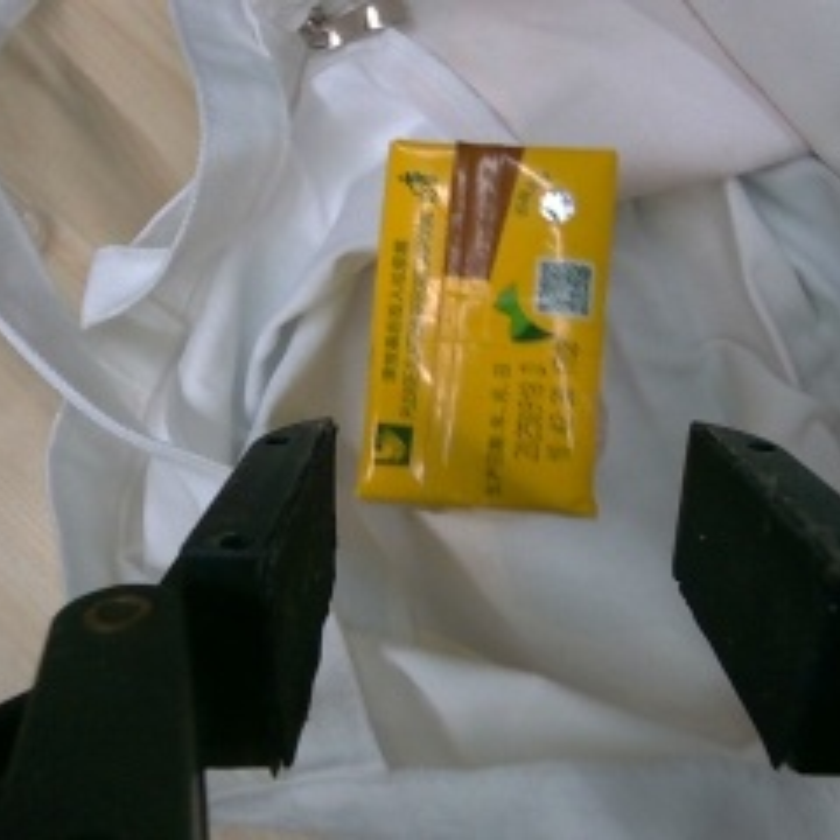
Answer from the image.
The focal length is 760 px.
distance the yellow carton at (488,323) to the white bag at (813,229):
14.4 centimeters
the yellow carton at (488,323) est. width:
3.8 centimeters
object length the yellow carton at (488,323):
6.1 centimeters
